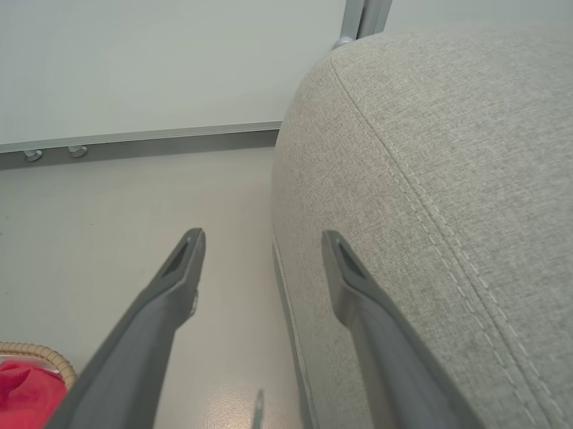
straight-line distance the spot at pixel x=22, y=76 to the spot at pixel x=84, y=157 (m) = 0.213
range to the spot at pixel x=169, y=300 (m) = 0.075
point-to-point distance the spot at pixel x=548, y=251–the spot at pixel x=169, y=300 (m) = 0.142
line length the spot at pixel x=459, y=25 to the spot at pixel x=252, y=396 (m) = 0.445
closer to camera (the spot at pixel x=548, y=251 vs the spot at pixel x=84, y=157) = spot at pixel x=548, y=251
the spot at pixel x=120, y=179 depth (from camera) (m) = 0.581
the spot at pixel x=459, y=25 z-depth (m) = 0.250
